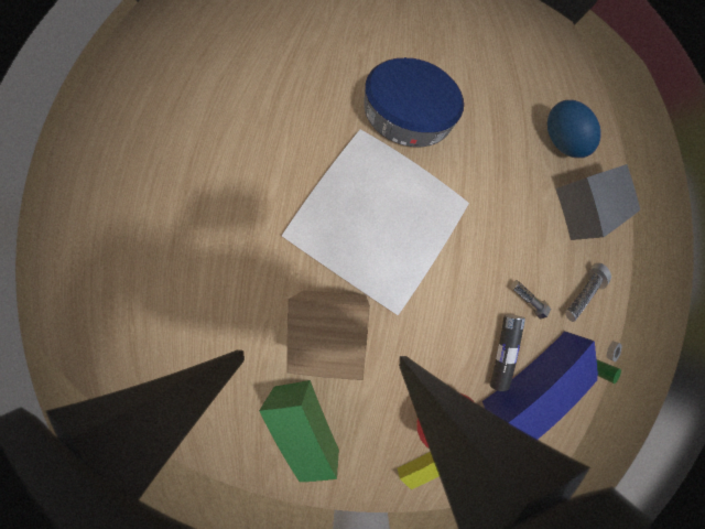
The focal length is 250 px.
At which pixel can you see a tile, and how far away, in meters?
(377,220), 0.185 meters

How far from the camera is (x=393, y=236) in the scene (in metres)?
0.18

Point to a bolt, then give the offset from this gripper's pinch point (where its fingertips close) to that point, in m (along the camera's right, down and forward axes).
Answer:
[532,300], offset (0.183, -0.017, 0.064)

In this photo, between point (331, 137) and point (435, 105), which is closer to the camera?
point (435, 105)

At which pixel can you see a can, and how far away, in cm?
(412, 101), 15.9 cm

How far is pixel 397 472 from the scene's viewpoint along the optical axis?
0.650 ft

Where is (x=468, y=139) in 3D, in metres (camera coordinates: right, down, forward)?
(0.110, -0.118, 0.194)

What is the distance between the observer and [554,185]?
19.4 centimetres

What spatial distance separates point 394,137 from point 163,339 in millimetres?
297

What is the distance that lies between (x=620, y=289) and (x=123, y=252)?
25.23 inches

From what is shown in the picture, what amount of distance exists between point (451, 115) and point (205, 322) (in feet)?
0.91

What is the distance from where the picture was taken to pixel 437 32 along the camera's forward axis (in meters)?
0.19

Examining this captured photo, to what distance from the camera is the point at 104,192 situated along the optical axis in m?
0.20

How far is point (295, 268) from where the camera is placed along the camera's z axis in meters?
0.20

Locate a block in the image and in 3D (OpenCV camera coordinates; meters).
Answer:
(327, 334), at (-0.015, 0.043, 0.146)

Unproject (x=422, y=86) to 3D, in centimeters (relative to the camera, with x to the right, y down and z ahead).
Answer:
(5.7, -14.5, 15.8)

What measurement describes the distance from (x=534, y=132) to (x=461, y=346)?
0.24 meters

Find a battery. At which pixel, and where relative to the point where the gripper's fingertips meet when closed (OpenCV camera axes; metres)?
[507, 352], offset (0.154, 0.028, 0.059)

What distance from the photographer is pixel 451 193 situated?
0.18 meters

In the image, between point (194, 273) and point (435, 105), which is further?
point (194, 273)

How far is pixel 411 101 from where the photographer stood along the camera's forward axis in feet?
0.52
